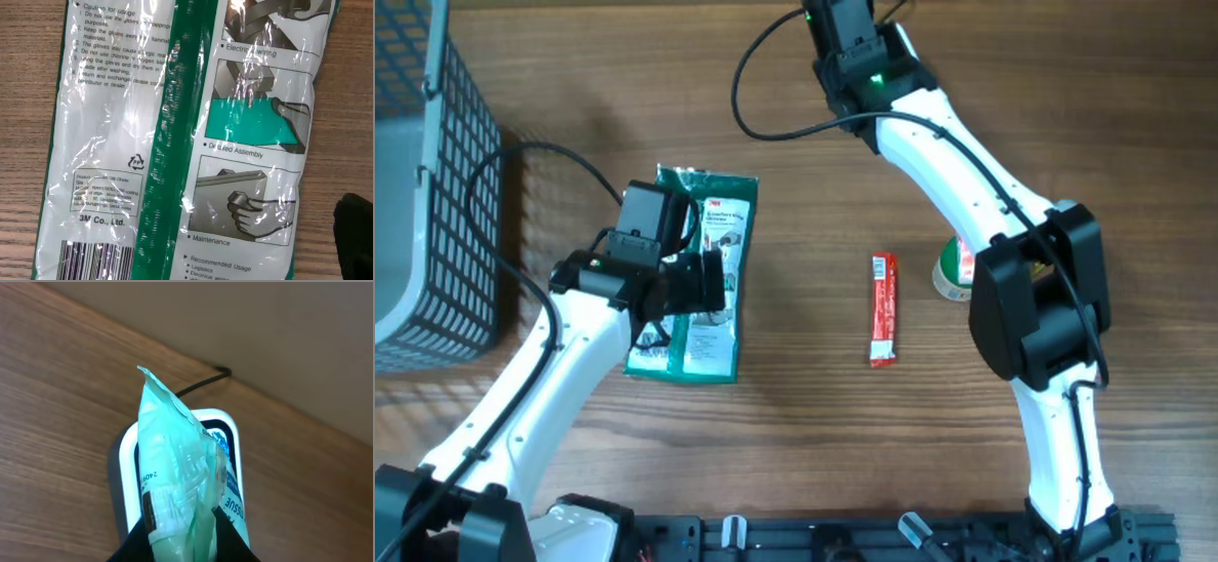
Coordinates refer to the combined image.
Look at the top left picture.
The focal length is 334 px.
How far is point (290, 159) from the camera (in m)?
0.159
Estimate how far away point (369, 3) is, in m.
0.171
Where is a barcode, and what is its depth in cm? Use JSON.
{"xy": [94, 260], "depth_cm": 16.6}
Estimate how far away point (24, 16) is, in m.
0.171
